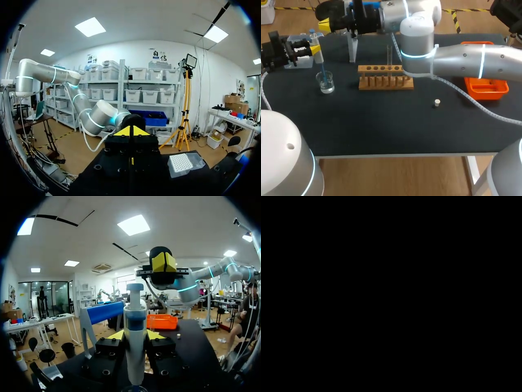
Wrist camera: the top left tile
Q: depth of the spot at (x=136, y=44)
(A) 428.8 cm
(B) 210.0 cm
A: B
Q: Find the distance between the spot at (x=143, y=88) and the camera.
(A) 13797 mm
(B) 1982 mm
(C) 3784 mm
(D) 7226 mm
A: B
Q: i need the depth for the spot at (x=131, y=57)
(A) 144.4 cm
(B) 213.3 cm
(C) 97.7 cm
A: B
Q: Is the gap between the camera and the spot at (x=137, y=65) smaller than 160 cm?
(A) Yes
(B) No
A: B
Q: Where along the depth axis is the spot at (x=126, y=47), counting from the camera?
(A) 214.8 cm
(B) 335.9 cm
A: A
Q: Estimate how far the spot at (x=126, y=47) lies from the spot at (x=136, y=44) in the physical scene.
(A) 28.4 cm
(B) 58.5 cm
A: A
